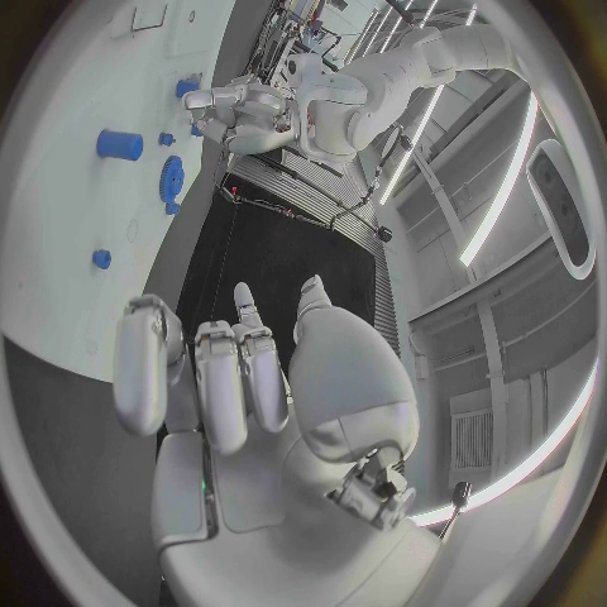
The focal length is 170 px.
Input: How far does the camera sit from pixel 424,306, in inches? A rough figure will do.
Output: approximately 84 in
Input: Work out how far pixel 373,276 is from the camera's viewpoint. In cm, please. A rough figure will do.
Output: approximately 138 cm
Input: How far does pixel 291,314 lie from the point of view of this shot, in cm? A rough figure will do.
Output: approximately 97 cm
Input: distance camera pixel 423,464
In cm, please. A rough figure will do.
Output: approximately 134 cm
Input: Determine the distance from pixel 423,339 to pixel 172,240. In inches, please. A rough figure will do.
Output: approximately 100 in
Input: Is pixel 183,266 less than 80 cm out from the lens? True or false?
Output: true
